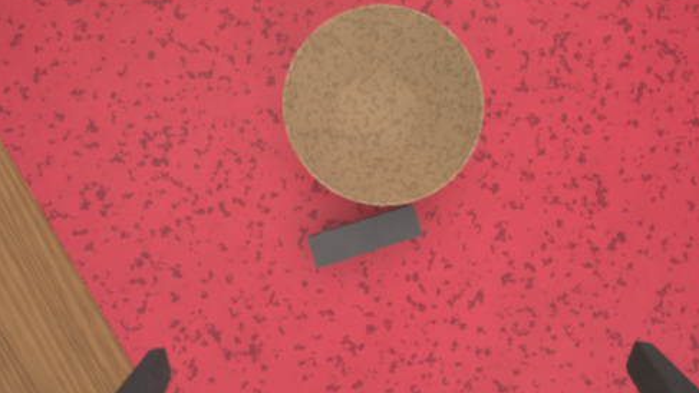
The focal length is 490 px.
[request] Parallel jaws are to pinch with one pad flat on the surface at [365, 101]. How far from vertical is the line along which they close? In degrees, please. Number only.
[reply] 0
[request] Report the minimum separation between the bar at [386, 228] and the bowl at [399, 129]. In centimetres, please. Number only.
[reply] 1.7
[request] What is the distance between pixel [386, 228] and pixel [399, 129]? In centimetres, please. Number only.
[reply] 7.9
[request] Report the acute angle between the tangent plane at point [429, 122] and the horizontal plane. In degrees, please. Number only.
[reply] 43
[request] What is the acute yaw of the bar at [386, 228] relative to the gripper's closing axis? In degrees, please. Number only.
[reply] 16
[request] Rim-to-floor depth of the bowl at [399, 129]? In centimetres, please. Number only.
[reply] 4.7
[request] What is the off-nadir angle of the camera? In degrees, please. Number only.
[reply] 3
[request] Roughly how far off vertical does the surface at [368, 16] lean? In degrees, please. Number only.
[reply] 23
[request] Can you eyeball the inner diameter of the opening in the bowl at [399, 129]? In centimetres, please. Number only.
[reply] 13.6
